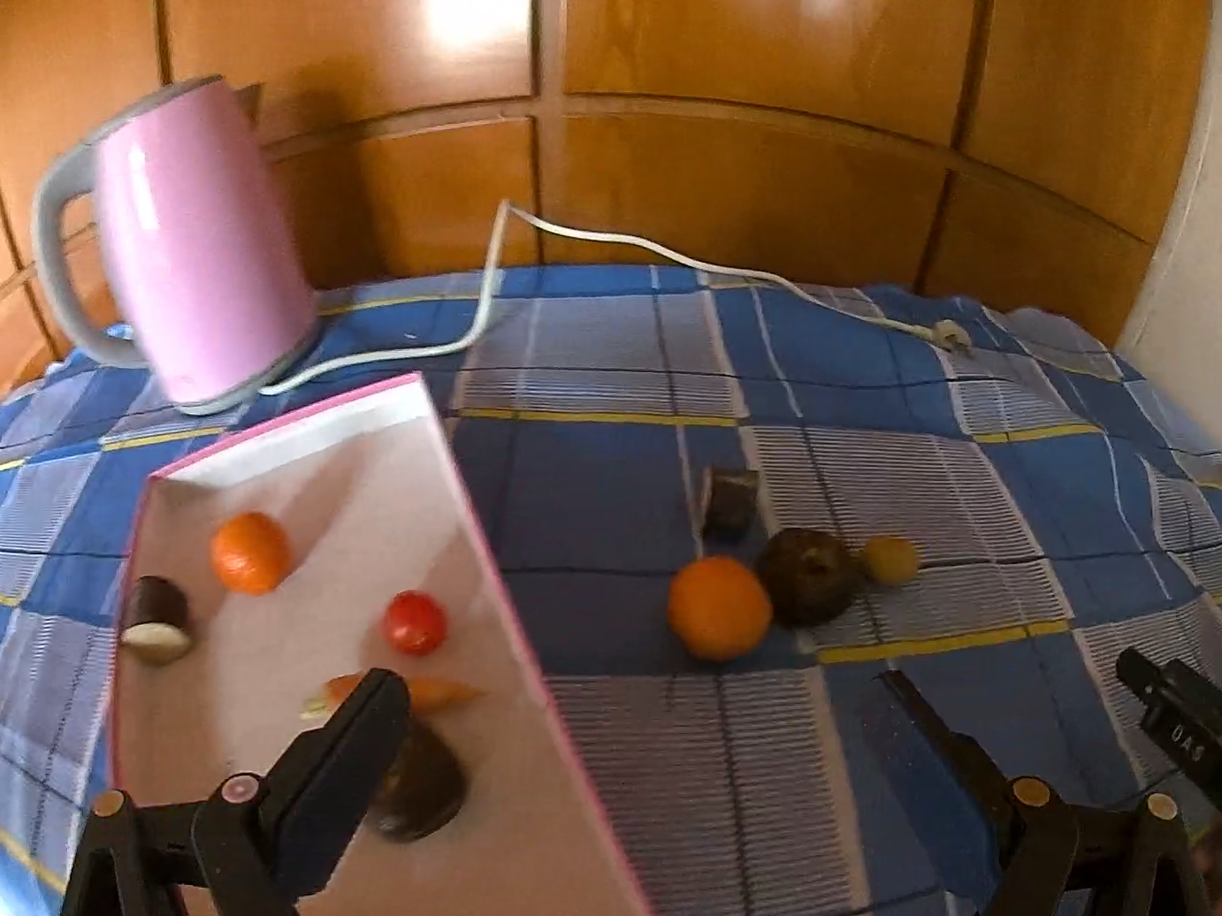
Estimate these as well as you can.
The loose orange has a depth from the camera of 19.1 centimeters.
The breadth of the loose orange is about 3.6 centimeters.
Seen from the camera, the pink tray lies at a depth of 17.4 centimeters.
